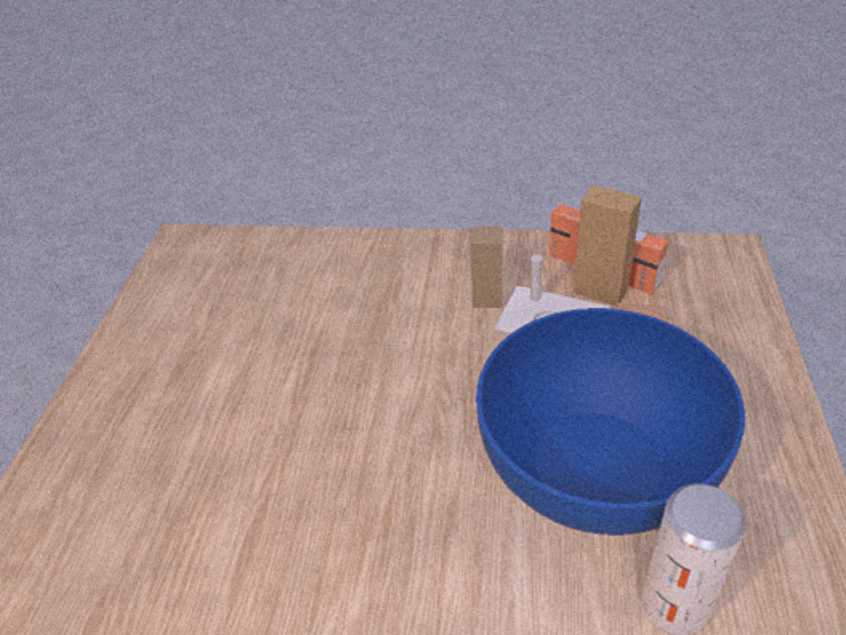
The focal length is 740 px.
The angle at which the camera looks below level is 42°.
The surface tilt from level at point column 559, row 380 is 48°.
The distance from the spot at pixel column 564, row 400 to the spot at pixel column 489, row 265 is 18 cm.
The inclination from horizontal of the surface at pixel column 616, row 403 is 36°.
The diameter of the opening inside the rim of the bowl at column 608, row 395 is 22 cm.
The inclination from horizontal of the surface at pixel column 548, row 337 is 83°.
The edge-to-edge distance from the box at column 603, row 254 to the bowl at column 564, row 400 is 12 cm.
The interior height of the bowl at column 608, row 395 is 9 cm.
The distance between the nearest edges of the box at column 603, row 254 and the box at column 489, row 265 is 8 cm.
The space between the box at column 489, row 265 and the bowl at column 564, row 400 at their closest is 13 cm.
